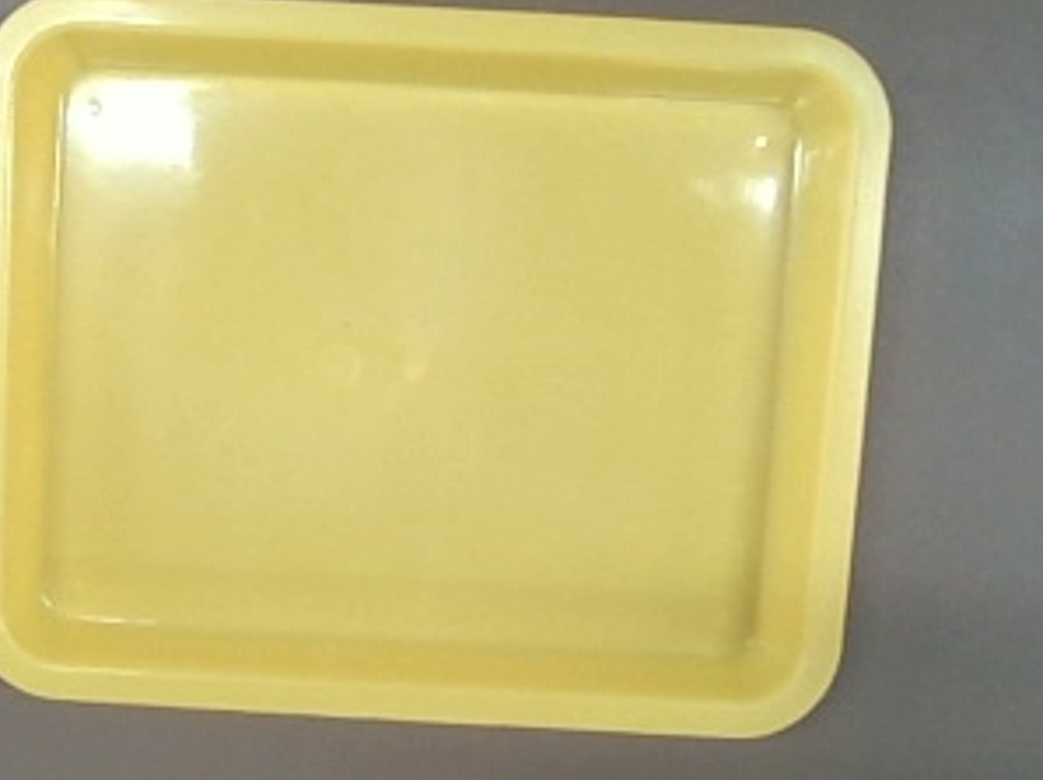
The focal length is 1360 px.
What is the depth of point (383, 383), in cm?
53.2
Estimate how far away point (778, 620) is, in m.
0.529
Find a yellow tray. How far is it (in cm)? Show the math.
Pixel: (418, 344)
Edges: (401, 719), (439, 13)
Size in pixels = √((439 − 401)² + (719 − 13)²) = 707 px
Actual size ≈ 26.6 cm
Distance = focal length × actual size / size in pixels = 1360 × 26.6 / 707 = 51.2 cm
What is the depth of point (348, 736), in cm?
54.6
